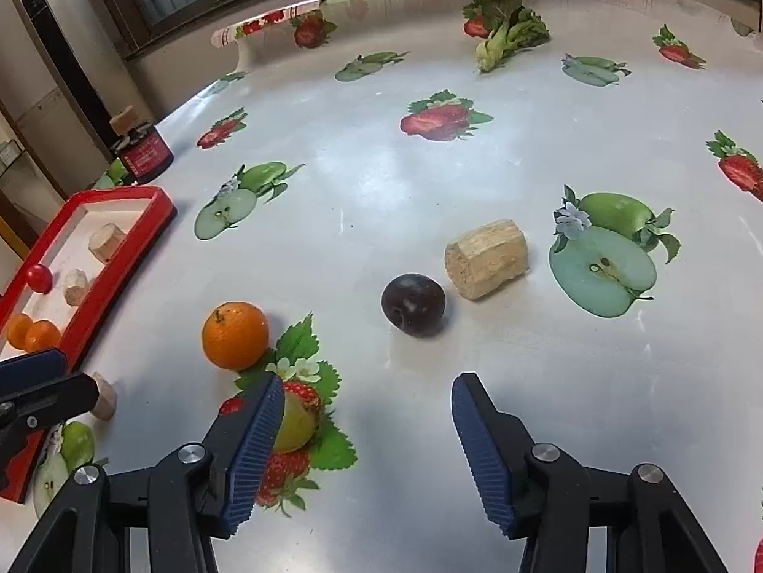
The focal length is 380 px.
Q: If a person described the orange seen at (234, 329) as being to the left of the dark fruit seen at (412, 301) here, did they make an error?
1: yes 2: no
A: 2: no
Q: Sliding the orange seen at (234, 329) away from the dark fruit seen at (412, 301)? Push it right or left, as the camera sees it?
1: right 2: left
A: 2: left
